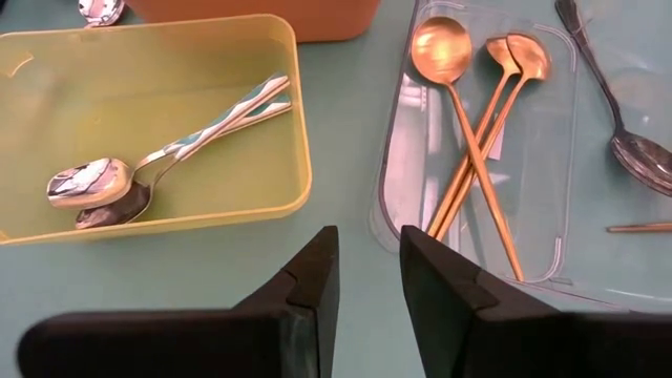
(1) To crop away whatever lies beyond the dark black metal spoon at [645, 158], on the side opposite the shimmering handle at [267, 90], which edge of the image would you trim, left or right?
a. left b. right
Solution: b
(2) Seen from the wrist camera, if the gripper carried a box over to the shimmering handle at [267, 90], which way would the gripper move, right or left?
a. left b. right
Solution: a
